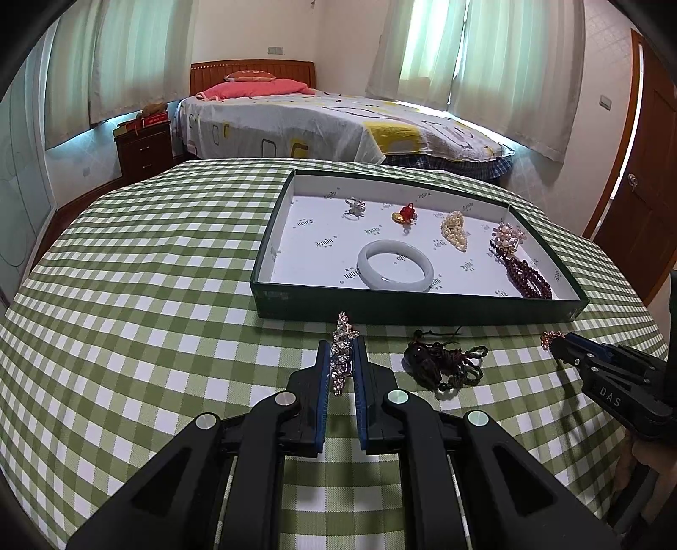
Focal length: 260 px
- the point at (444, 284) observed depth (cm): 23
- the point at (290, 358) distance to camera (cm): 16
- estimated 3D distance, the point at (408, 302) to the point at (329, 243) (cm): 11
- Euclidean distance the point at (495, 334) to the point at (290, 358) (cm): 17
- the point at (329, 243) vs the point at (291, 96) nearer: point at (329, 243)
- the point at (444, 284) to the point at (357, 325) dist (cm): 10
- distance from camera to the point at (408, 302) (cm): 17
